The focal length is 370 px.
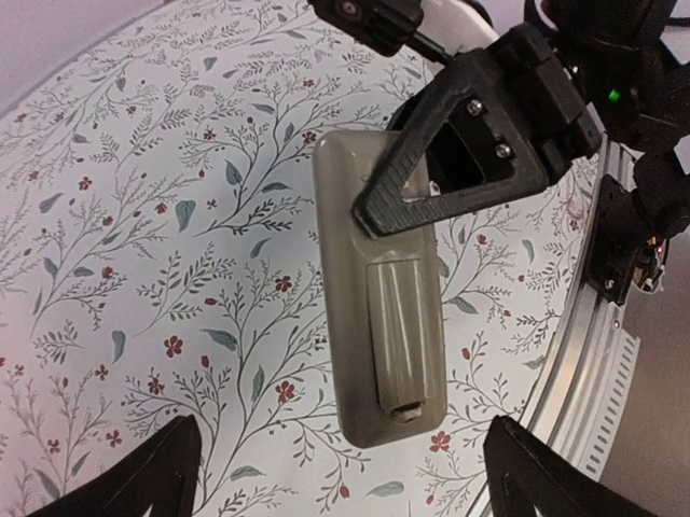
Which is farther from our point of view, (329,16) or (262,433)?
(262,433)

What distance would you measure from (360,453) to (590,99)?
291 mm

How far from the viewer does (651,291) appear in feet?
1.199

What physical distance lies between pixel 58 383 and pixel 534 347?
1.406 ft

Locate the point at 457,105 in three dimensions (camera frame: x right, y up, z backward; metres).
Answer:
(0.046, 0.060, -0.135)

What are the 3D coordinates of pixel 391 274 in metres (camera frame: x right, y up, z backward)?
(0.019, -0.008, -0.140)

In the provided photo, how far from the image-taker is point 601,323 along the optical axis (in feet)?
1.091

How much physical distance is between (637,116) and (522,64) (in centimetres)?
10.8

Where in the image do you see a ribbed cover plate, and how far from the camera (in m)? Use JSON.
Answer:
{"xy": [401, 334], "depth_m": 0.139}

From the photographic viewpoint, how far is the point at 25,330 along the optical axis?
243mm

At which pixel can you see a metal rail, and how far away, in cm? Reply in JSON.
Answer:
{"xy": [582, 355], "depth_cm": 31.4}

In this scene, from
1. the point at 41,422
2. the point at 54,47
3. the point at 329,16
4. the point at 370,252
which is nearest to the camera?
the point at 370,252

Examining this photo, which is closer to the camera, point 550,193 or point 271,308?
point 271,308

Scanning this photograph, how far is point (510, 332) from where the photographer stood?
0.314 meters

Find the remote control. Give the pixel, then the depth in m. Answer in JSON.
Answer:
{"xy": [377, 312], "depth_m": 0.136}

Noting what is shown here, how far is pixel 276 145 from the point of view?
36.2 centimetres

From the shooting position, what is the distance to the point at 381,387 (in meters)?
0.134

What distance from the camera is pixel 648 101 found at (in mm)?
157

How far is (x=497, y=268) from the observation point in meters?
0.341

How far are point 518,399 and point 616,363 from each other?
146 mm
